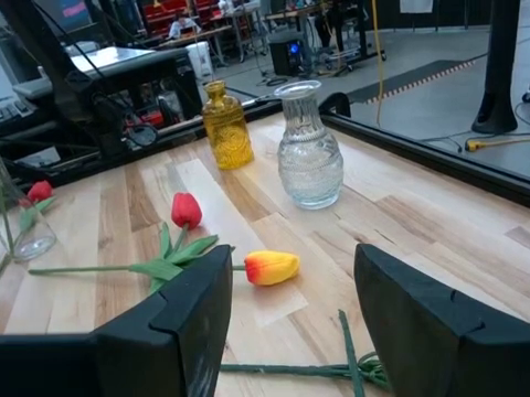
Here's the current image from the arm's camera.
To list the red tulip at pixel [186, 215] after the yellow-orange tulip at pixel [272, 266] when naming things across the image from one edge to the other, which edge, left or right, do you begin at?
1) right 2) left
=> 1)
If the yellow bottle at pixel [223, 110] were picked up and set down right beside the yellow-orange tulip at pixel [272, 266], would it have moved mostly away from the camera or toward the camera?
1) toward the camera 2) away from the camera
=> 1)
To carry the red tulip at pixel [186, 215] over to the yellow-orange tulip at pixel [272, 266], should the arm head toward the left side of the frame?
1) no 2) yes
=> 1)
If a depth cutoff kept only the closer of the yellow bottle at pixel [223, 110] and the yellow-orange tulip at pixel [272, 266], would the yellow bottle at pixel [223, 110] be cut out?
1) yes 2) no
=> 1)
